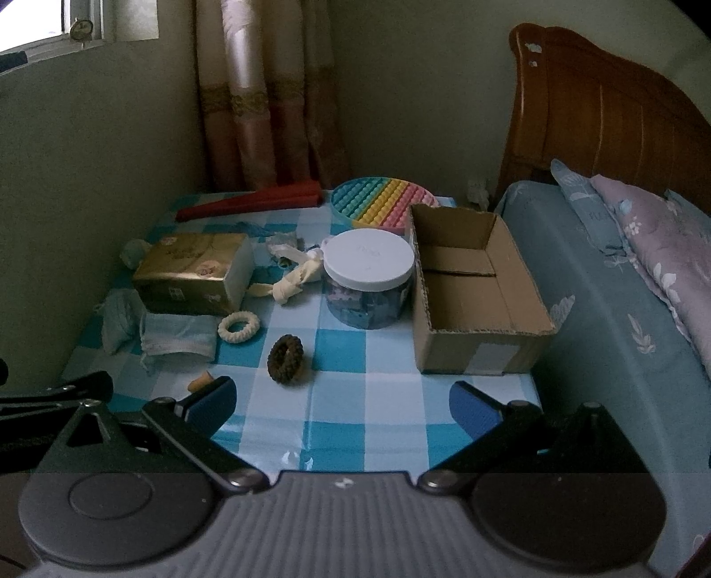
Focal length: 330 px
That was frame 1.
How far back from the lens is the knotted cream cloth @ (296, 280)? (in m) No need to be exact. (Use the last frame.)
around 0.39 meters
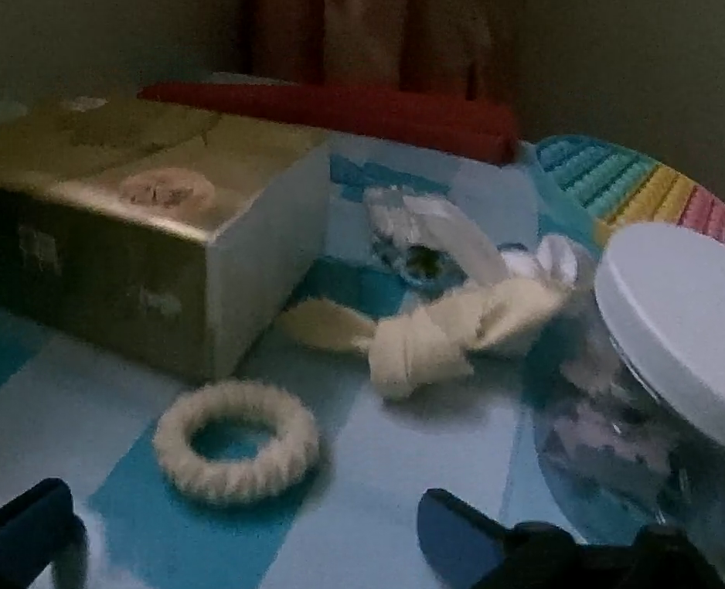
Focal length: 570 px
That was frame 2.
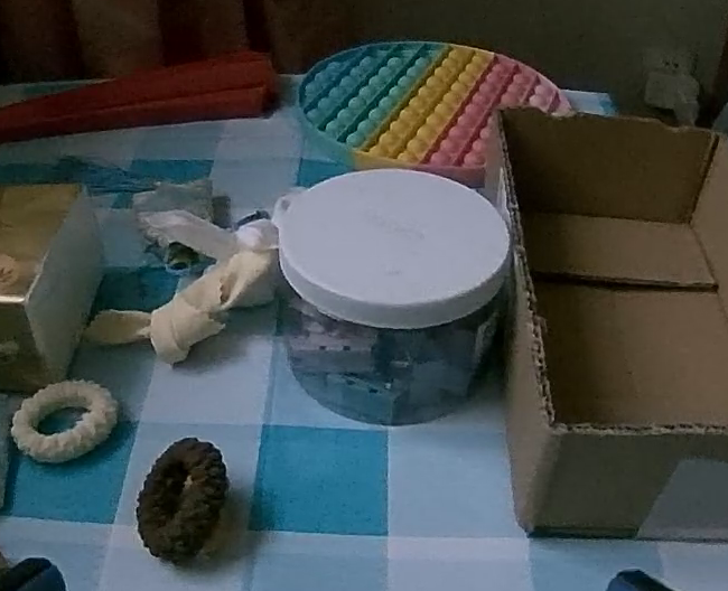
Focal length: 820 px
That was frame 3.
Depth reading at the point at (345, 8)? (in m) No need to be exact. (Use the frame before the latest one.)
around 0.49 meters
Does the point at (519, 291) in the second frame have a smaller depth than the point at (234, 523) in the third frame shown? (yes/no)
yes
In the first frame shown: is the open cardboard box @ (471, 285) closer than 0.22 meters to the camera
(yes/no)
no
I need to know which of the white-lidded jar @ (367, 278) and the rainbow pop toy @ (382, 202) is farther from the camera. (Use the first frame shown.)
the rainbow pop toy
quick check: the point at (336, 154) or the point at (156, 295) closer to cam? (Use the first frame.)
the point at (156, 295)
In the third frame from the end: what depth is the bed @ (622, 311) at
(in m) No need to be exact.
around 0.55 meters
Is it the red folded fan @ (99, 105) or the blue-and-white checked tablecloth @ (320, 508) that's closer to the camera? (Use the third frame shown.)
the blue-and-white checked tablecloth
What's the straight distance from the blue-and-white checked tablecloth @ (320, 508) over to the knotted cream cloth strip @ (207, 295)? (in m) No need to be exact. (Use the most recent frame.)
around 0.12 meters
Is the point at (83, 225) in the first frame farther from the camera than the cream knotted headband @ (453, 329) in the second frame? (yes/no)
yes
